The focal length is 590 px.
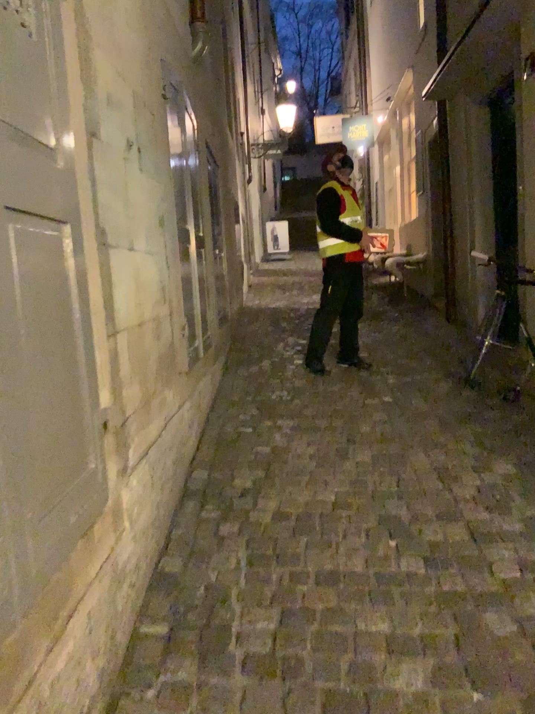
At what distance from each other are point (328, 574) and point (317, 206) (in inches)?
126

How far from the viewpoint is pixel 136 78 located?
7.76 feet

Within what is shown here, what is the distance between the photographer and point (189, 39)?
13.5 feet

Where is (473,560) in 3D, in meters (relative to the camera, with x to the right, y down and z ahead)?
(0.74, 0.76, 2.13)

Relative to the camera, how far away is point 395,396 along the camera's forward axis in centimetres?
403

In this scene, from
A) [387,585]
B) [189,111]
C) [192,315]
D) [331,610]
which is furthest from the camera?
[189,111]

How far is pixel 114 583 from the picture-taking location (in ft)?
5.38

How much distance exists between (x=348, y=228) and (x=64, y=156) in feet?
11.2

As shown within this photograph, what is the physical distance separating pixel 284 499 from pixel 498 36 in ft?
12.2

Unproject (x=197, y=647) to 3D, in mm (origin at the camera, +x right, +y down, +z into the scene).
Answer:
(-199, 864, 1722)

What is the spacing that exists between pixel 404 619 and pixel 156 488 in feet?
3.13

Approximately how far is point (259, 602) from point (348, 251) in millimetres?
3235

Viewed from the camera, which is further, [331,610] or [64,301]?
[331,610]

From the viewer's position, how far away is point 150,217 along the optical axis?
8.34 feet

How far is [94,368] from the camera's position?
1.62 m

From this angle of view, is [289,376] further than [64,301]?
Yes

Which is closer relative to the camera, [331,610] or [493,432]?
[331,610]

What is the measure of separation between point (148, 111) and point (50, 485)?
1.81m

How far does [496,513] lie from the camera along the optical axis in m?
2.44

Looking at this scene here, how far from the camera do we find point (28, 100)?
1.28 meters

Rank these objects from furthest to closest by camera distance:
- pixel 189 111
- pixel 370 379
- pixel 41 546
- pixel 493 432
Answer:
pixel 370 379
pixel 189 111
pixel 493 432
pixel 41 546

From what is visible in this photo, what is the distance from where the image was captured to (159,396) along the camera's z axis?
8.38 feet

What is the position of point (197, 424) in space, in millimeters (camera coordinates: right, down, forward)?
(-393, 429, 3410)
